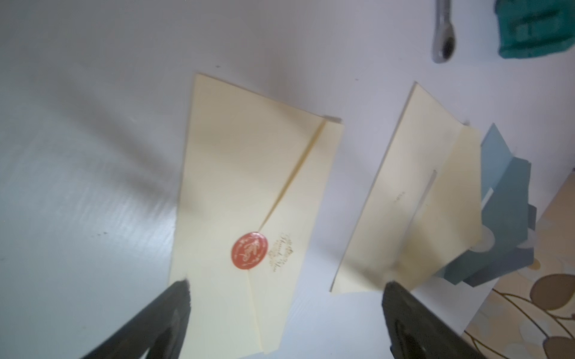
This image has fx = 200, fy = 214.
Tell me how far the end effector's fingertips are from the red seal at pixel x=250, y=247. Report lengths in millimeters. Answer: 72
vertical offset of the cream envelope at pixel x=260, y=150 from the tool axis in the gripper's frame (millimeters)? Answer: up: 41
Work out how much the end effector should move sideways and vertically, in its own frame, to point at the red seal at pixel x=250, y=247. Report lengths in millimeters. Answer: left: 29, then down: 30
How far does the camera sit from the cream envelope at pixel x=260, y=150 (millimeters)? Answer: 142
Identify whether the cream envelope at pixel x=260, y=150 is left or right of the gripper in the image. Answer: left
